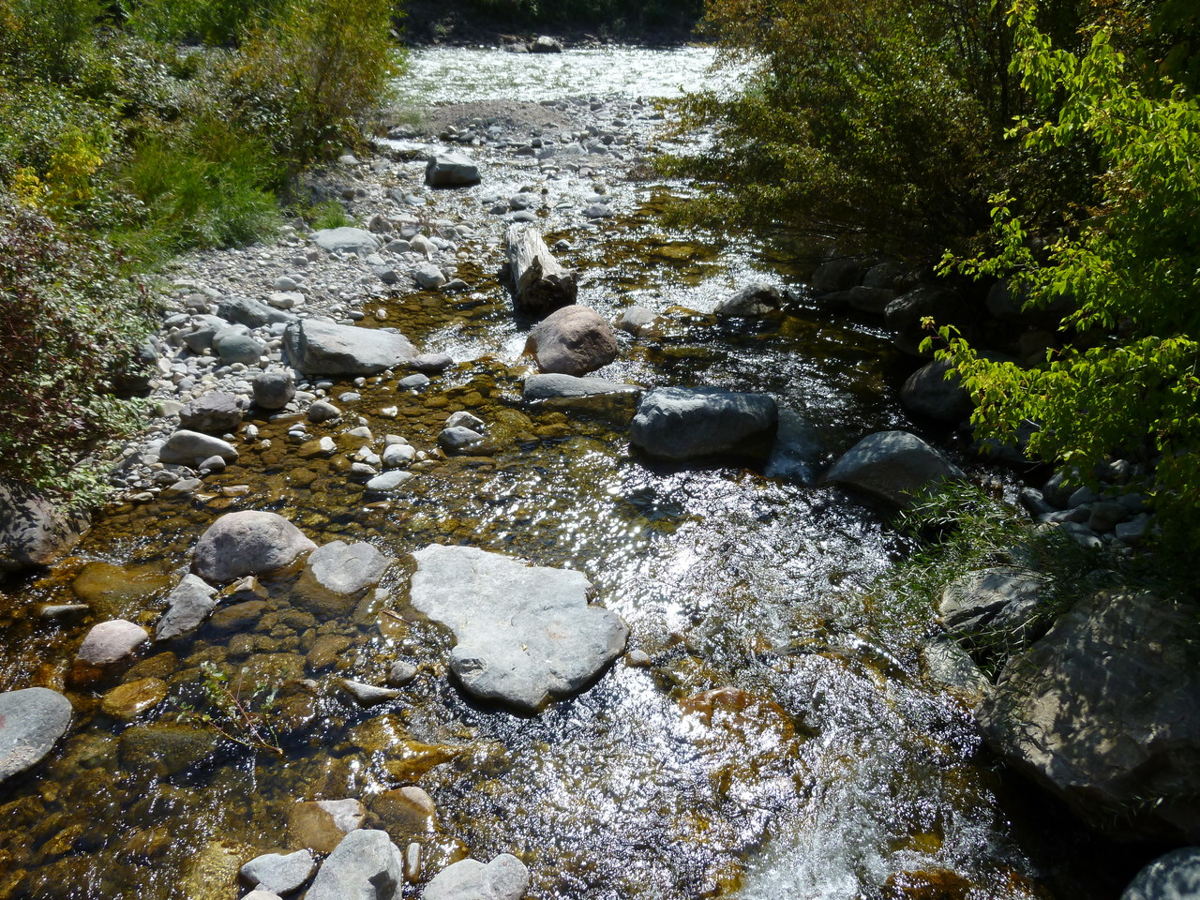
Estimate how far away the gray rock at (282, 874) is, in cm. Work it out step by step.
Endpoints: (240, 876), (315, 865)
Real size ≈ 30.4 cm
Apparent size = √((315 - 240)² + (876 - 865)²) = 76 px
Focal length ≈ 870 px
Distance from the camera = focal length × real size / apparent size = 870 × 30.4 / 76 = 348.0 cm
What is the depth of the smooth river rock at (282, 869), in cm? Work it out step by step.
Endpoints: (240, 876), (315, 866)
Real size ≈ 30.4 cm
Apparent size = √((315 - 240)² + (876 - 866)²) = 76 px
Distance from the camera = focal length × real size / apparent size = 870 × 30.4 / 76 = 348.0 cm
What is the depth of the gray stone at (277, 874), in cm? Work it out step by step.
Endpoints: (240, 876), (315, 866)
Real size ≈ 30.4 cm
Apparent size = √((315 - 240)² + (876 - 866)²) = 76 px
Distance from the camera = focal length × real size / apparent size = 870 × 30.4 / 76 = 348.0 cm
